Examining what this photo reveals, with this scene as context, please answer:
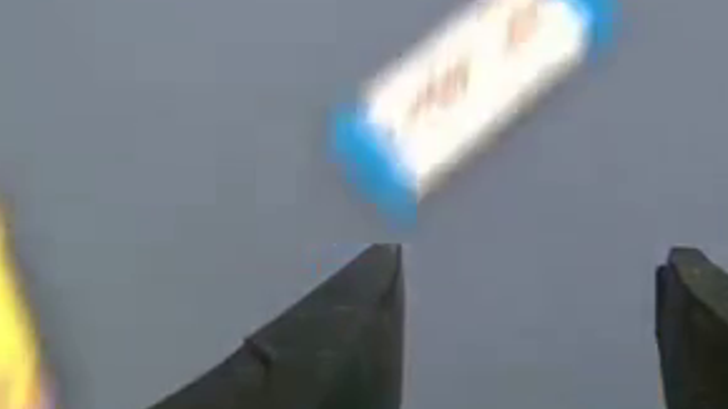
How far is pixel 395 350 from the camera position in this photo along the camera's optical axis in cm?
9.2

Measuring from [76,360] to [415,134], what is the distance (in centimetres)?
11.6

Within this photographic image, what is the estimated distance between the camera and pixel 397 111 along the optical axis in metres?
0.24

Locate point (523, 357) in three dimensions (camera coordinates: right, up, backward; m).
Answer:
(0.048, -0.046, -0.243)

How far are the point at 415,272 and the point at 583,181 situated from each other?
0.195 feet

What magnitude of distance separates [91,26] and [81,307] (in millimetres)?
84

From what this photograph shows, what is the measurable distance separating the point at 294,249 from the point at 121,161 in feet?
0.19

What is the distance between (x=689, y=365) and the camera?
0.293 ft

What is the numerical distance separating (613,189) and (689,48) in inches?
2.12

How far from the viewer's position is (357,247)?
248 millimetres

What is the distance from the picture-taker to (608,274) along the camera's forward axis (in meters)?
0.24

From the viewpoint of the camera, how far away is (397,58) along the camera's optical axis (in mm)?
253

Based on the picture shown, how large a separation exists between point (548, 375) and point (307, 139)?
0.10 m

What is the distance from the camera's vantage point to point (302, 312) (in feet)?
0.27

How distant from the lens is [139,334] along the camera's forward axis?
24.6 cm

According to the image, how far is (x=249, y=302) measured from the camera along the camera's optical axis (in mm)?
246

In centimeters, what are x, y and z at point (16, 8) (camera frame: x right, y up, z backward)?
(-10.5, 6.0, -25.6)

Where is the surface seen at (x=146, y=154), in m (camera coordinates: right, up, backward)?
(-0.064, 0.016, -0.251)
